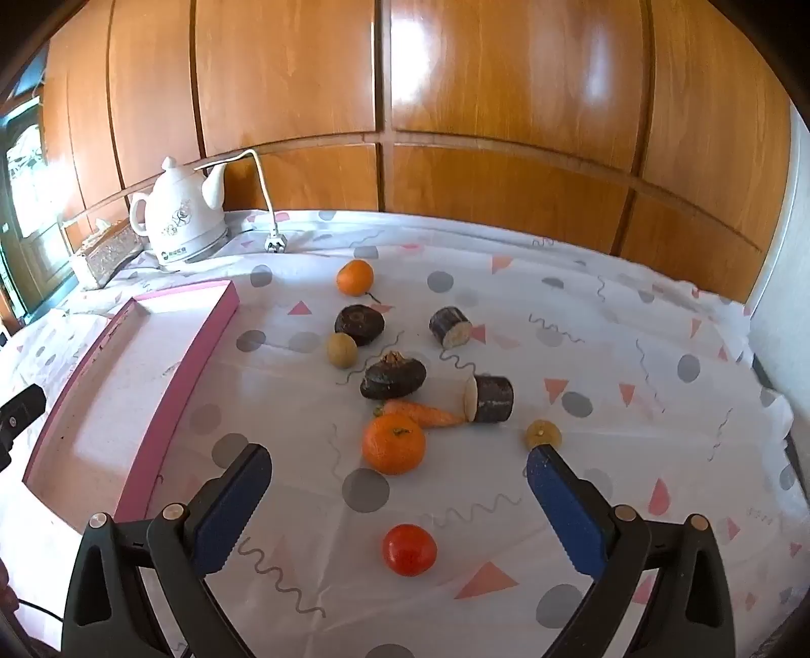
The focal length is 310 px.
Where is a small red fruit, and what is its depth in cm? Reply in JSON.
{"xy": [409, 547], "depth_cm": 13.8}
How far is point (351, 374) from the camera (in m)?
0.254
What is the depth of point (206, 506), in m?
0.065
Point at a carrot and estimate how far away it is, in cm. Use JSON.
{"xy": [406, 407], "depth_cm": 21.2}
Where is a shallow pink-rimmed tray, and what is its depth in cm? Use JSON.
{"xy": [167, 330], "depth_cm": 29.3}
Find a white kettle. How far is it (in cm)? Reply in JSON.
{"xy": [184, 215], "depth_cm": 37.5}
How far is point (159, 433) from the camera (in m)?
0.177
